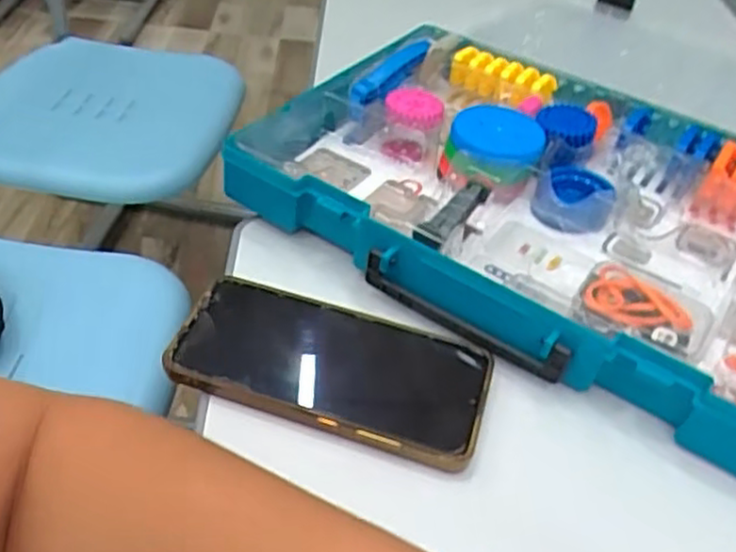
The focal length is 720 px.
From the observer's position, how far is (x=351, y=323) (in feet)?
1.258

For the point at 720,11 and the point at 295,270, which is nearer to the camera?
the point at 295,270

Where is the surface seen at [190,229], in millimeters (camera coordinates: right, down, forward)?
(-338, -88, 1339)

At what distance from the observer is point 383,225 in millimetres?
400

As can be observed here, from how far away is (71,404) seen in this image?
0.947ft

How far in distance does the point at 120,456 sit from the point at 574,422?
0.223 metres

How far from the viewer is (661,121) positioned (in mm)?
505

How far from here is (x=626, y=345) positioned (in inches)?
13.91

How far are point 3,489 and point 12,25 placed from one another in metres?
1.746

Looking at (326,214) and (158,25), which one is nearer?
(326,214)

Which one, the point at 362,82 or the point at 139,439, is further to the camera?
the point at 362,82

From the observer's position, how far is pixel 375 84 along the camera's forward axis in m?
0.486

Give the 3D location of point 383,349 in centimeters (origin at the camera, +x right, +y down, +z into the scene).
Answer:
(0.7, 3.8, 37.6)

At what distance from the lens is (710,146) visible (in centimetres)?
48.3

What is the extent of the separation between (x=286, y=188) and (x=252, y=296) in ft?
0.221

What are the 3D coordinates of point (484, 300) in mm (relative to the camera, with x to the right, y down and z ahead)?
(60, 13, 378)

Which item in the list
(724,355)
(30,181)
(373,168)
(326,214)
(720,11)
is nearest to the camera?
(724,355)

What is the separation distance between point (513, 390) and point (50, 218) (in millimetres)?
1257

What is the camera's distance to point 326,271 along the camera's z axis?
1.420 ft

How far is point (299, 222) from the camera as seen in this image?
0.443 meters

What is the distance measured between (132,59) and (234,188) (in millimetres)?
783

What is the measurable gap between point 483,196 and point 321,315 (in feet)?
0.403

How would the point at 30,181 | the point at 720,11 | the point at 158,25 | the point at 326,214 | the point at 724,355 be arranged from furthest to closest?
the point at 158,25 → the point at 30,181 → the point at 720,11 → the point at 326,214 → the point at 724,355
